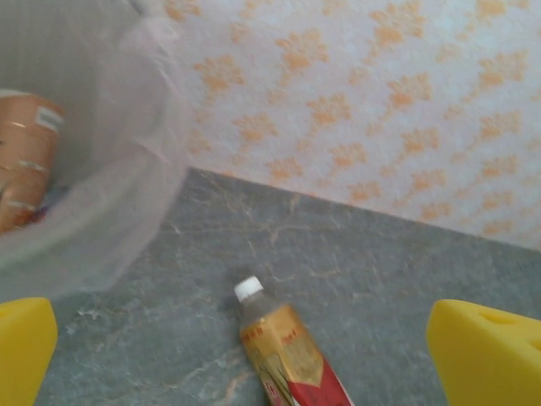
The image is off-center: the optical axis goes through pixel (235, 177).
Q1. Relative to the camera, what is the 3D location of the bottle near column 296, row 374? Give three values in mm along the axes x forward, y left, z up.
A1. (362, -59, -191)

